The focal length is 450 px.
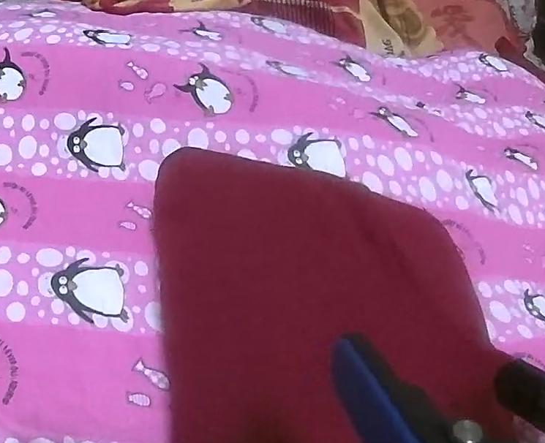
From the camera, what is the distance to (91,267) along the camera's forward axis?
291 mm

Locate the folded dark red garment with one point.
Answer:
(305, 341)

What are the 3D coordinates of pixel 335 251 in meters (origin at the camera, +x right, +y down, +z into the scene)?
(0.039, 0.018, 0.273)

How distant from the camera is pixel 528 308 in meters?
0.343

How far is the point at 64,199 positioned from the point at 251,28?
1.114 ft

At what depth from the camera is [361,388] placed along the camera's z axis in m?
0.103

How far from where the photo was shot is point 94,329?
0.852 feet

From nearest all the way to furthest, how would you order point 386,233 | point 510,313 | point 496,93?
point 386,233 < point 510,313 < point 496,93

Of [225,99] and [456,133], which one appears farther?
[456,133]

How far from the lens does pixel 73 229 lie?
0.312 m

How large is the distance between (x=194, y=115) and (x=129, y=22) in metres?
0.185

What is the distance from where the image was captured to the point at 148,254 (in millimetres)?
314

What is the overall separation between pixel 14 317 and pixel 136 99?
21.9cm

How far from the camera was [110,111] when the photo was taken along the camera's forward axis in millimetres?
368

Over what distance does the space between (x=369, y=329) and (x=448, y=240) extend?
0.114 m

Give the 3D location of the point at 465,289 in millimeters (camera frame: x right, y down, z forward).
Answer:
(128, 44, 273)

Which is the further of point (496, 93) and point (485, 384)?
point (496, 93)

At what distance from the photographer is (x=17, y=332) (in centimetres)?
24.2
